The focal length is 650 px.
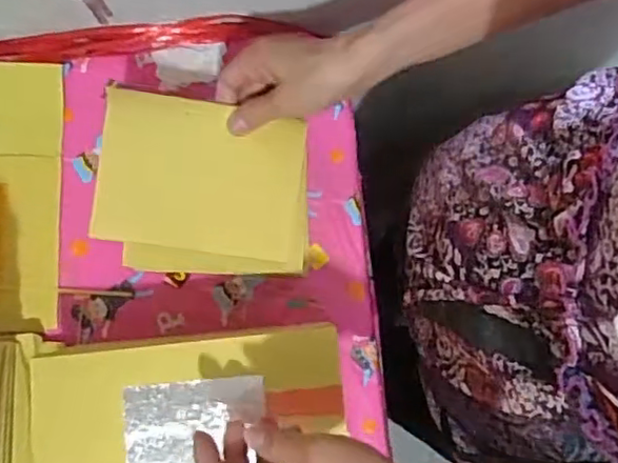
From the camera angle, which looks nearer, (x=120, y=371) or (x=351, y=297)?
(x=120, y=371)

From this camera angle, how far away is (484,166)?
46.3 centimetres

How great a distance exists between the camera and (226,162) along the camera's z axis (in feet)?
1.69

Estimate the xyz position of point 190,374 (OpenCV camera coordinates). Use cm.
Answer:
(-9.1, 10.9, 49.3)

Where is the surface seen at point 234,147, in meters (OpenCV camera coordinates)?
(-0.059, -0.066, 0.513)

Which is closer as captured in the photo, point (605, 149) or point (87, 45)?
point (605, 149)

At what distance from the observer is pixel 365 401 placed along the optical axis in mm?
595

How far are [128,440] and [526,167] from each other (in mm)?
342

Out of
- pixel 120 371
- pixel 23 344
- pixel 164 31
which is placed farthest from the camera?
pixel 164 31

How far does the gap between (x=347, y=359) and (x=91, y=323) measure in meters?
0.24

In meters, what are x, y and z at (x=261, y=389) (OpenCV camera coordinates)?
(-0.036, 0.120, 0.491)

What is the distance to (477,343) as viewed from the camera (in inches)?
17.18

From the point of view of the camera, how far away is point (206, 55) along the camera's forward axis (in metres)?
0.61

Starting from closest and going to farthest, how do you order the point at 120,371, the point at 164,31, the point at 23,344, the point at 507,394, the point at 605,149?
the point at 605,149
the point at 507,394
the point at 120,371
the point at 23,344
the point at 164,31

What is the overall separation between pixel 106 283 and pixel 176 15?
256 millimetres

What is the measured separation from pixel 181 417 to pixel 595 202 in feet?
1.08

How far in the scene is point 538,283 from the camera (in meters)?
0.36

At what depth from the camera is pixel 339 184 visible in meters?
0.61

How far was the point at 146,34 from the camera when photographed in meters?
0.60

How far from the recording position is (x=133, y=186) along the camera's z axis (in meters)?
0.50

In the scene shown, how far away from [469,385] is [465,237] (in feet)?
0.34

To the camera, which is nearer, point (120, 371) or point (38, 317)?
point (120, 371)

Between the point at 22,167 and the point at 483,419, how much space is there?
1.501 feet
